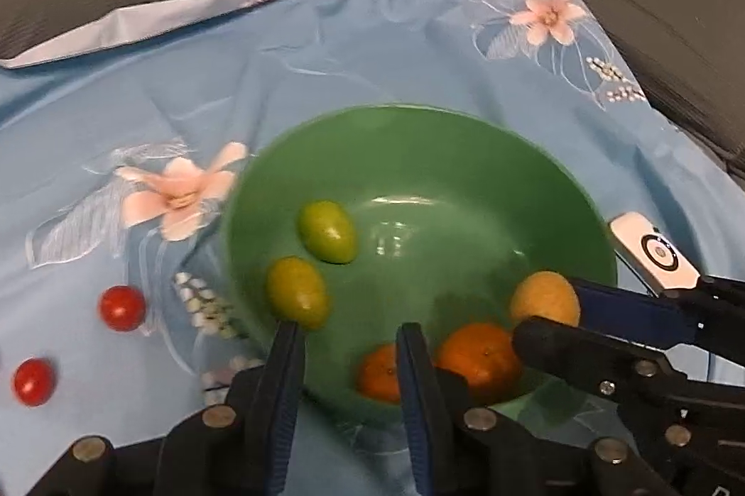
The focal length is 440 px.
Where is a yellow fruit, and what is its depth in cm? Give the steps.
Position in the image: (297, 289)
Edges: (287, 257), (306, 327)
Size in the image = sqrt((306 - 287)^2 + (327 - 257)^2) = 73 px
Physical size ≈ 4.1 cm
Depth = focal length * physical size / size in the image = 440 * 4.1 / 73 = 24.7 cm
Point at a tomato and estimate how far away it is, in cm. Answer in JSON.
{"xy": [119, 305], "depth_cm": 22.7}
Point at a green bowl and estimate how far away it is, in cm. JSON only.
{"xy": [459, 208], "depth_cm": 30.4}
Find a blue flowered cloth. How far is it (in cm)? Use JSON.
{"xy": [434, 16], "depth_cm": 58.0}
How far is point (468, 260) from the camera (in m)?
0.285
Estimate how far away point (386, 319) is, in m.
0.256
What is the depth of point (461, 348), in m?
0.208
